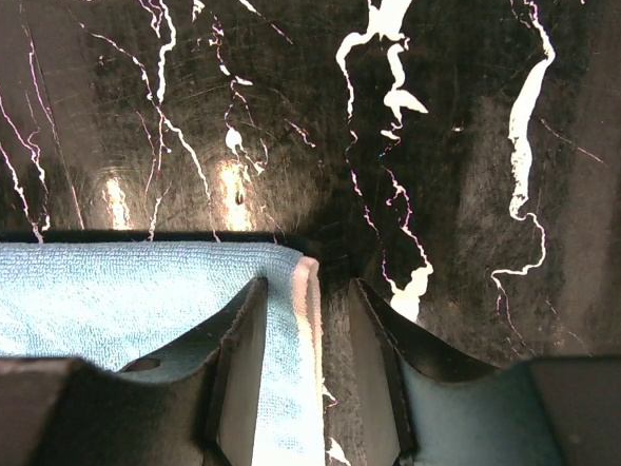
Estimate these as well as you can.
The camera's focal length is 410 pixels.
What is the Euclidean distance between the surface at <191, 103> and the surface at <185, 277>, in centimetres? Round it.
~6 centimetres

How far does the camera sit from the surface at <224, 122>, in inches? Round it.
~6 inches

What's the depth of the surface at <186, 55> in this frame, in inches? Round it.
~5 inches

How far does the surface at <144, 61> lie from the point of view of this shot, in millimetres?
~137 millimetres

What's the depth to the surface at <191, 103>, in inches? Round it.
~5 inches

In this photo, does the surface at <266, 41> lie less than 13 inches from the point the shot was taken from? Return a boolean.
true

